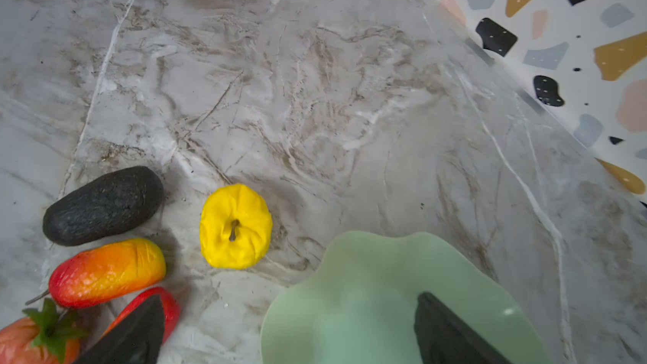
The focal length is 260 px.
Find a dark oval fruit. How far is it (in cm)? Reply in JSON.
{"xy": [114, 203], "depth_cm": 21.1}
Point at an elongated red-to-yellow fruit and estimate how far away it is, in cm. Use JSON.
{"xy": [114, 270], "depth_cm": 20.3}
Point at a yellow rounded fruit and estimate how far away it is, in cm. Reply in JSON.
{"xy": [236, 222], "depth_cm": 20.2}
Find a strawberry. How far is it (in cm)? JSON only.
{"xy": [33, 348], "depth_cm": 17.7}
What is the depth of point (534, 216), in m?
0.294
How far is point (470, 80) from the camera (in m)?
0.346
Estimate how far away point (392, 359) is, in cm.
23.0
